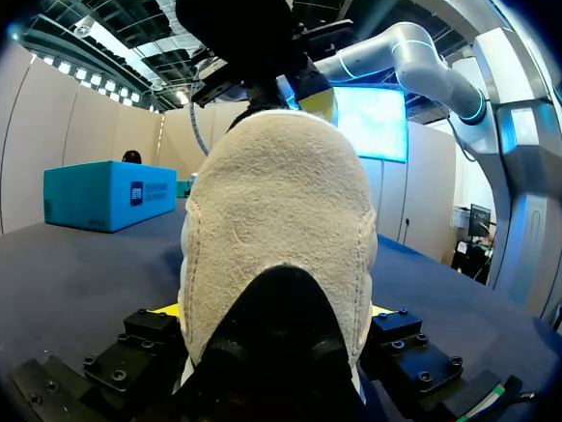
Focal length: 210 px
I wonder if point column 216, row 132 is further away from the camera than the shoe at column 276, row 210. Answer yes or no. Answer: yes
Camera distance of point column 323, row 185, in cm? Number only. Answer: 6.2
What is the depth value of point column 200, row 156, in cm? Number only. Answer: 232.4
Work out how far point column 413, row 145 is from the camera's viewpoint. [cm] Number only. Answer: 203.2
What's the z-distance of point column 155, row 319 from the camera, in cm? Number only. Answer: 6.1
Please tell me the depth of point column 171, row 273 as seen from the camera. [cm] Number only. Answer: 19.7
